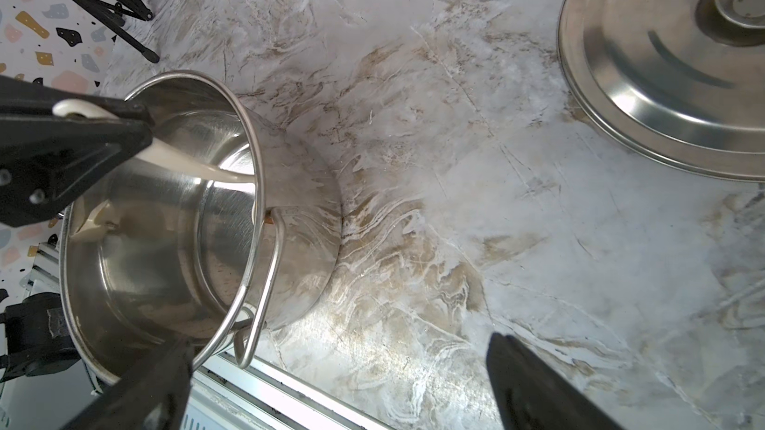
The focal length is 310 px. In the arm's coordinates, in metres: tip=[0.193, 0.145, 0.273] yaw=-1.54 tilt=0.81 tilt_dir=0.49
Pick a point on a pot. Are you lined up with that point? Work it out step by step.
Pot: pixel (173, 244)
Going straight down, the gripper lands at: (451, 285)
Error right in the picture ≈ -0.351 m
Error up in the picture ≈ 0.040 m
Picture right, in the arm's axes = (cos(yaw), sin(yaw)) = (cos(-1.54), sin(-1.54)) = (0.031, -1.000)
Picture up, in the arm's axes = (-sin(yaw), cos(yaw)) = (1.000, 0.031)
Move = error right · picture right + error up · picture up = -0.351 · (0.031, -1.000) + 0.040 · (1.000, 0.031) = (0.029, 0.352) m
New position = tip + move = (0.193, 0.145) + (0.029, 0.352) = (0.222, 0.497) m
Distance to move = √(0.029² + 0.352²) = 0.353 m
Lined up (within 0.02 m)? 0.353 ≥ 0.02, so no
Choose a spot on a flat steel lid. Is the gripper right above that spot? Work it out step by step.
Flat steel lid: pixel (677, 54)
Going straight down, the gripper lands at: (451, 285)
Error right in the picture ≈ 0.203 m
Error up in the picture ≈ 0.187 m
Picture right, in the arm's axes = (cos(yaw), sin(yaw)) = (cos(-1.54), sin(-1.54)) = (0.031, -1.000)
Picture up, in the arm's axes = (-sin(yaw), cos(yaw)) = (1.000, 0.031)
Move = error right · picture right + error up · picture up = 0.203 · (0.031, -1.000) + 0.187 · (1.000, 0.031) = (0.193, -0.197) m
New position = tip + move = (0.193, 0.145) + (0.193, -0.197) = (0.386, -0.052) m
Distance to move = √(0.193² + (-0.197)²) = 0.276 m
Lined up (within 0.02 m)? 0.276 ≥ 0.02, so no
